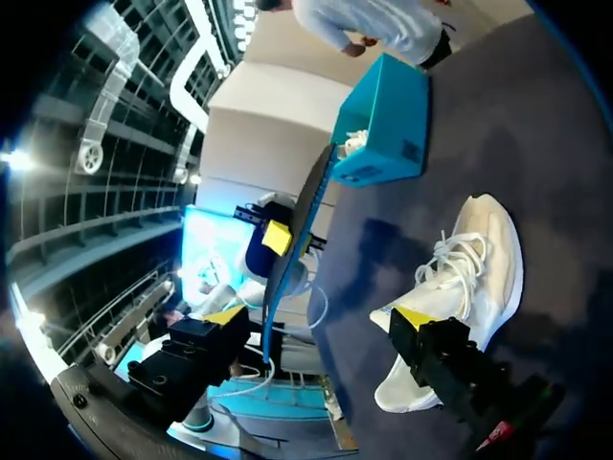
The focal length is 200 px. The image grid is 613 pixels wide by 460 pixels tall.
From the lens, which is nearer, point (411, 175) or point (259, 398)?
point (411, 175)

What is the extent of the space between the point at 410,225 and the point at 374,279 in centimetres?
16.3

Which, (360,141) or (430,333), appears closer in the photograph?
(430,333)

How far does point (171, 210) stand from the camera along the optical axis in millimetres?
5602

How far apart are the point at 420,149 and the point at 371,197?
0.812 feet

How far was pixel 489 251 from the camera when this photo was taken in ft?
0.514

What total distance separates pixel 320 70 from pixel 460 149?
2002mm

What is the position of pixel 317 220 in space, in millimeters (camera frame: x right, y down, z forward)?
(-23, -151, 2045)

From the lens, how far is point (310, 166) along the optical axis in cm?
177.0

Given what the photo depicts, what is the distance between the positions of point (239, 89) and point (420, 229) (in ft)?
6.105

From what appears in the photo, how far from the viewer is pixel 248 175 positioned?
5.784ft

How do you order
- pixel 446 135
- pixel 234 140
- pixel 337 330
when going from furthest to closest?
1. pixel 234 140
2. pixel 337 330
3. pixel 446 135

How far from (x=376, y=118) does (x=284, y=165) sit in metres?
1.526

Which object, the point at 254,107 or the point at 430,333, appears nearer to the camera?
the point at 430,333

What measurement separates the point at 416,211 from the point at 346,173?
257 mm

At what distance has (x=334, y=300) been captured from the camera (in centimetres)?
69.2

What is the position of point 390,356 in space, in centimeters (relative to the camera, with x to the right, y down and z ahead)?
(14.1, 24.1, 33.5)

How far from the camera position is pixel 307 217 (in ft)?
0.467

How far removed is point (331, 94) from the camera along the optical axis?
5.280ft

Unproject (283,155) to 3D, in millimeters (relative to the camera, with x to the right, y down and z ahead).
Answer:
(-318, -713, 1681)

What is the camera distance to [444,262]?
0.598 feet

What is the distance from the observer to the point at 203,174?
168.0cm

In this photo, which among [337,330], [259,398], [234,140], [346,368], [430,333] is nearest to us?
[430,333]
